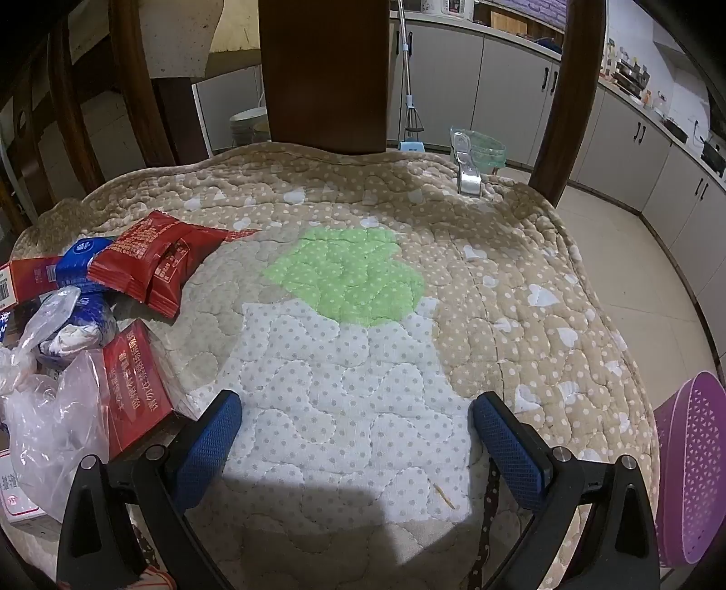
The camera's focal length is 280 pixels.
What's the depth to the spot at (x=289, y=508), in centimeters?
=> 8.3 cm
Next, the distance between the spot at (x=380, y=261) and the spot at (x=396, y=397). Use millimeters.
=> 82 mm
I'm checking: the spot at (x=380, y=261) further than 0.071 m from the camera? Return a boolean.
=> True
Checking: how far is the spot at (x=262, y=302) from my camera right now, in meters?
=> 0.143 m
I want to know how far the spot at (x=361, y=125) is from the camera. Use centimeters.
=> 17.0 cm
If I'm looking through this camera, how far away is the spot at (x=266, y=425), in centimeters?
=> 10.3 cm
